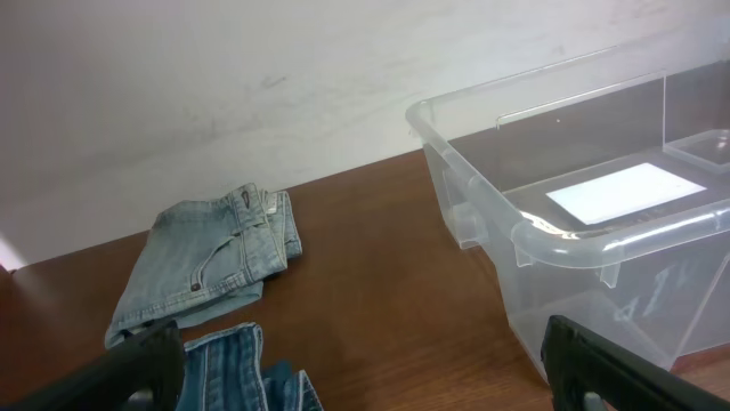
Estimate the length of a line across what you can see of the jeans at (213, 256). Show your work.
Real span ~ 19.7 cm
Endpoints: (129, 279), (296, 234)
Apparent span = sqrt((296 - 129)**2 + (279 - 234)**2) = 173 px
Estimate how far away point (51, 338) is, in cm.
43.4
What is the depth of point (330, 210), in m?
0.530
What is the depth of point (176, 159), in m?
0.591
